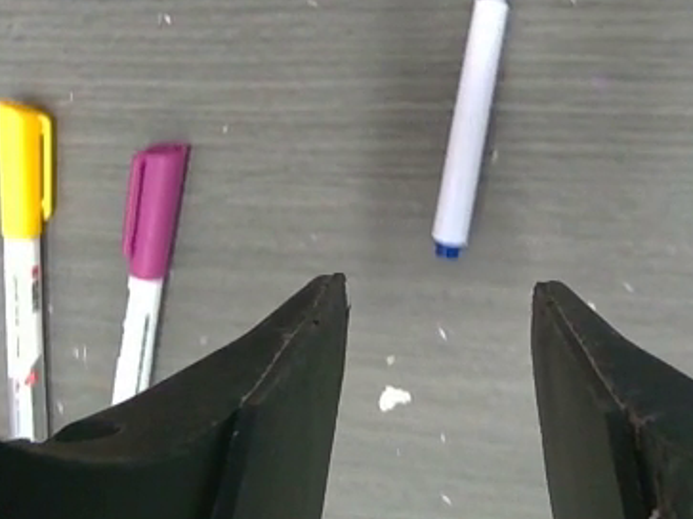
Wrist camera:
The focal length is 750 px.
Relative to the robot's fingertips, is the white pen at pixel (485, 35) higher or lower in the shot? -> Higher.
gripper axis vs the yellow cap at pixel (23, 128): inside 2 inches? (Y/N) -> N.
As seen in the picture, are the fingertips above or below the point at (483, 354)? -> Above.
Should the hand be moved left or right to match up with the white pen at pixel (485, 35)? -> Right.
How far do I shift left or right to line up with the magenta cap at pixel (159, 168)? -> Left: 3.2 inches.
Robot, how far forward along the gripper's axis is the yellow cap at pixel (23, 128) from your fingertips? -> 3.0 inches.
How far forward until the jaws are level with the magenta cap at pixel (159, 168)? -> 2.6 inches.
